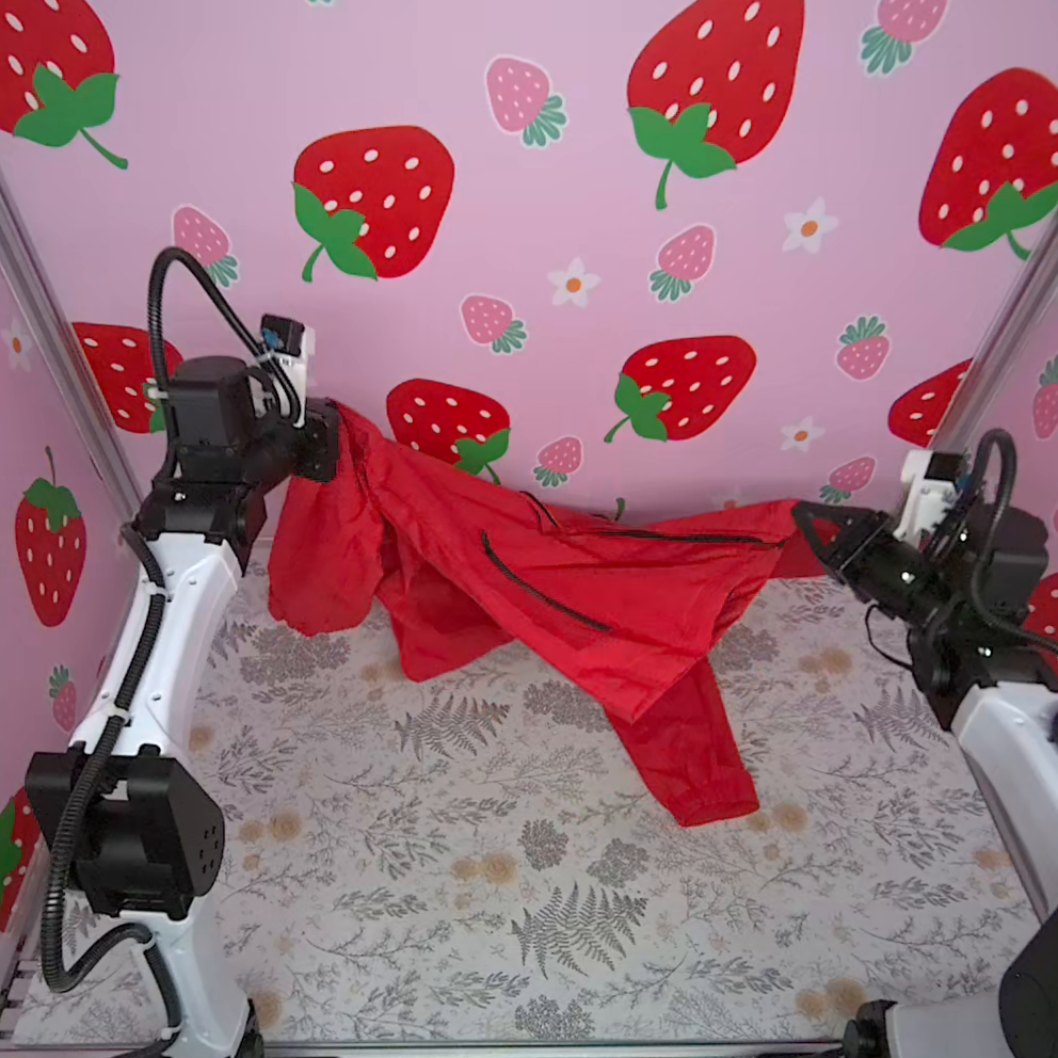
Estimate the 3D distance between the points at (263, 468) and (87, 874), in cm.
35.0
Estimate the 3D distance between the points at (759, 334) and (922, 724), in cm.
55.5
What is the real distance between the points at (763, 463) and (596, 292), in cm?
38.5
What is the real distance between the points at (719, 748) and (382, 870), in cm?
43.4
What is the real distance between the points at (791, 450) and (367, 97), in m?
0.731
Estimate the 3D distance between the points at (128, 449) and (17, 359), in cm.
21.3
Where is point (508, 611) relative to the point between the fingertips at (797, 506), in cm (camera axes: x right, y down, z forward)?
-29.2, 10.6, -7.4
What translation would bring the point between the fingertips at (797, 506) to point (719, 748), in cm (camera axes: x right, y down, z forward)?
-2.2, 27.3, 18.4
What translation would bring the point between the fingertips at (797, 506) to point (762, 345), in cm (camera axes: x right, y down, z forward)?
5.3, -24.7, 24.6
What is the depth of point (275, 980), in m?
0.828
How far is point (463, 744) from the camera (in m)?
1.001
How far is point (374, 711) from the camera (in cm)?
103.9
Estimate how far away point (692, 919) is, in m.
0.868
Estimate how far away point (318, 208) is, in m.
0.886
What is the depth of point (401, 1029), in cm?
79.5
